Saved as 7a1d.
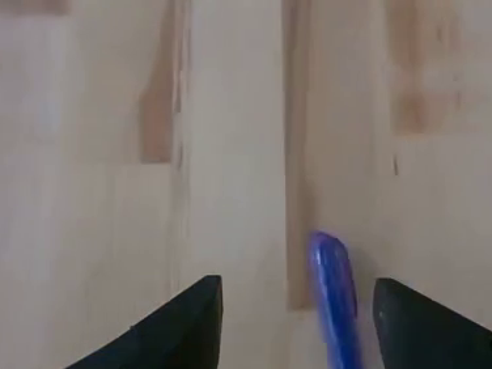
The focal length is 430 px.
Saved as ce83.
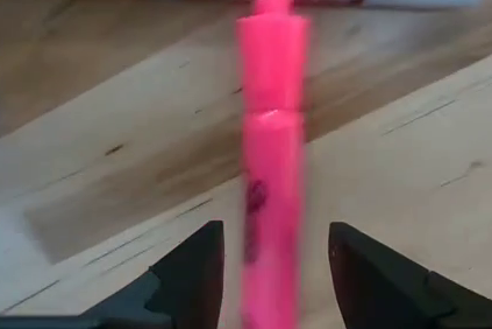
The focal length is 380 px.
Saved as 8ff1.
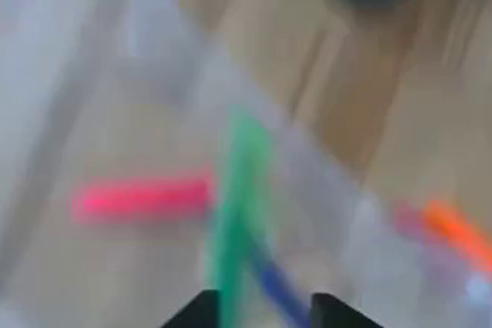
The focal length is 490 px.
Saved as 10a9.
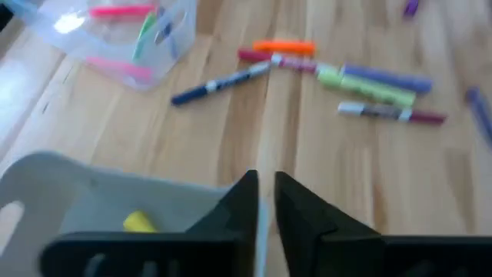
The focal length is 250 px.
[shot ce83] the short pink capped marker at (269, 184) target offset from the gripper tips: 4 mm to the left, 18 mm up and 1 mm back
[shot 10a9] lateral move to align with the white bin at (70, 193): 189 mm to the left
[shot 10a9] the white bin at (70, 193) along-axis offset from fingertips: 118 mm
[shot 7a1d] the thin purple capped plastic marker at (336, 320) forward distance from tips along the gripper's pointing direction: 30 mm
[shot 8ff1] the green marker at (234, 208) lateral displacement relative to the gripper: 8 mm to the left
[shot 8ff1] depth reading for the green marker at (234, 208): 220 mm
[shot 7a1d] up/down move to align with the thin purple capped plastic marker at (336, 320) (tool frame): 25 mm down
